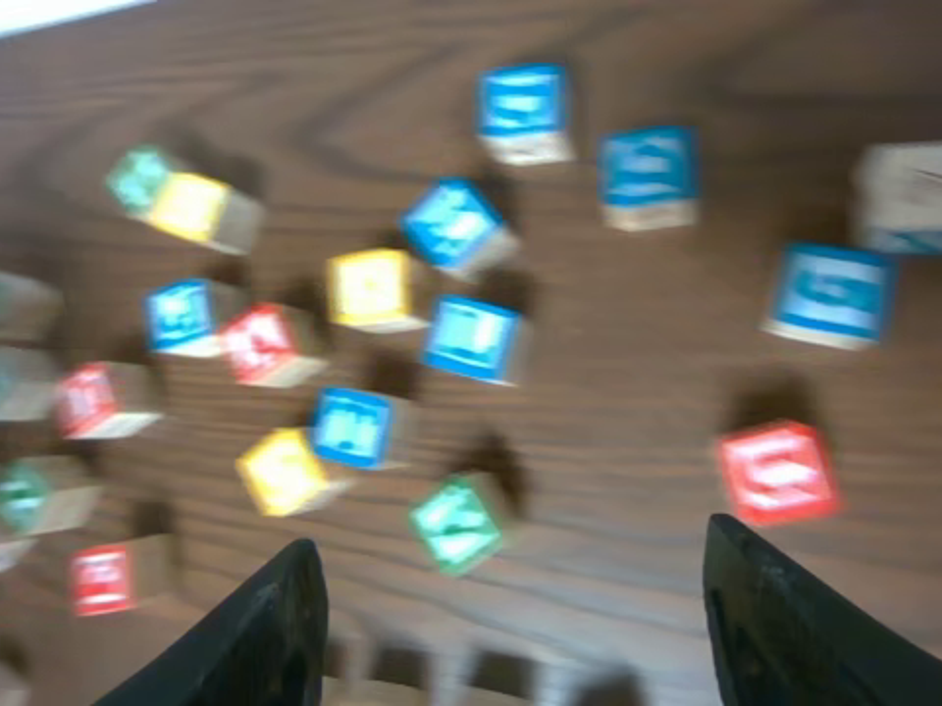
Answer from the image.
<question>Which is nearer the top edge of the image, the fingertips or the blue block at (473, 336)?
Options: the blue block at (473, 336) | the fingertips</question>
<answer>the blue block at (473, 336)</answer>
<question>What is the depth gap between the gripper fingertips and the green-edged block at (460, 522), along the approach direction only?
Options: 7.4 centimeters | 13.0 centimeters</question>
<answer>13.0 centimeters</answer>
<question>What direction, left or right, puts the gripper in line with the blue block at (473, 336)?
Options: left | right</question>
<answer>left</answer>
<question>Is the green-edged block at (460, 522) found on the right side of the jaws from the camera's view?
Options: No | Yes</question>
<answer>No</answer>
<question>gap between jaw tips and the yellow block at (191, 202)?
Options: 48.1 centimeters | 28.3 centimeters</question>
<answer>28.3 centimeters</answer>
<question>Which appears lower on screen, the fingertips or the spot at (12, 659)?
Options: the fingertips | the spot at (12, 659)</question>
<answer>the spot at (12, 659)</answer>
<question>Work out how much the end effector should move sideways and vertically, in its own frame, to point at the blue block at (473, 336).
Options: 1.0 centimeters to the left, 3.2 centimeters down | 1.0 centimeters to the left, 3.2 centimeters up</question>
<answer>1.0 centimeters to the left, 3.2 centimeters down</answer>
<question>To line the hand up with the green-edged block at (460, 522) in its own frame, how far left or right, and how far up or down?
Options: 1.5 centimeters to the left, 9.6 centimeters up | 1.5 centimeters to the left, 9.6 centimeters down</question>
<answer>1.5 centimeters to the left, 9.6 centimeters down</answer>
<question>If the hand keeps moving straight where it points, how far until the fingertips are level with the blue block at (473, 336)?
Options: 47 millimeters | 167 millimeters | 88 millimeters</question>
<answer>167 millimeters</answer>
